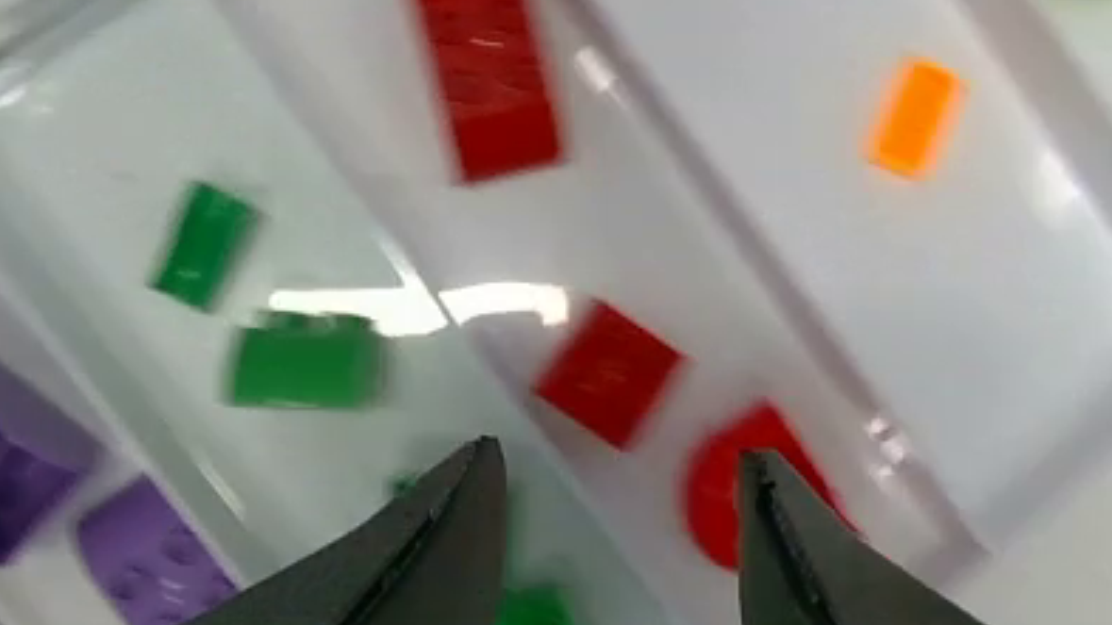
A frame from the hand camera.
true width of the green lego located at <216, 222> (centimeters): 1.8
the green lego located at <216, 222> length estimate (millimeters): 32
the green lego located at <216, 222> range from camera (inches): 11.6
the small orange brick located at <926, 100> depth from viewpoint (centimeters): 33.0
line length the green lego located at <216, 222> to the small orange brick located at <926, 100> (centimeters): 20.5
